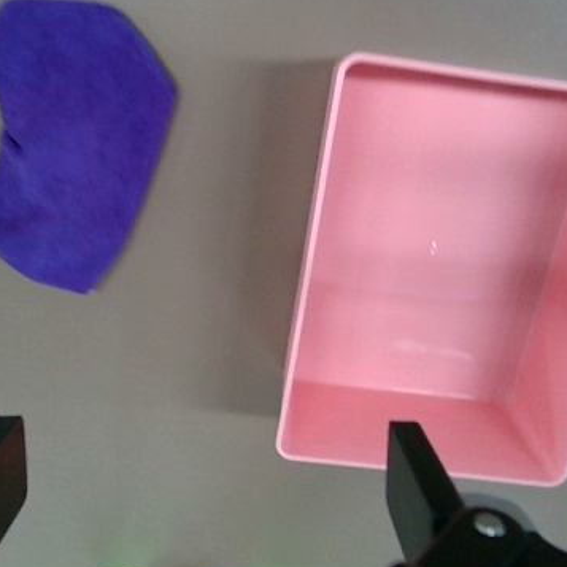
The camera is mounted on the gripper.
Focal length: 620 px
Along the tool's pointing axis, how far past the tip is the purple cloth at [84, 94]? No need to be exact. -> 0.35 m.
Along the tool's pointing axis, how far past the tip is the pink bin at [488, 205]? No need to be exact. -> 0.37 m.
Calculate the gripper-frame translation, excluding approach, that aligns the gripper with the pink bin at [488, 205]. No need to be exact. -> 0.22 m right and 0.02 m up.
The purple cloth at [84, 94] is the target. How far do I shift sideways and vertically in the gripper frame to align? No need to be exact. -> 0.12 m left and 0.11 m up.
